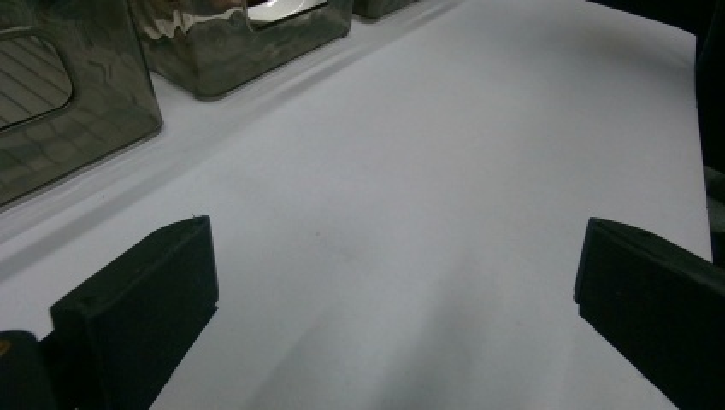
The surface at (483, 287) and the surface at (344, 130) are 11.6 centimetres apart.
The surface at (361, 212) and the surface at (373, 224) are 0.9 centimetres apart.
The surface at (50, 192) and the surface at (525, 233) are 21.5 centimetres apart.
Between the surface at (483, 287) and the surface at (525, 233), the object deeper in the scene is the surface at (525, 233).
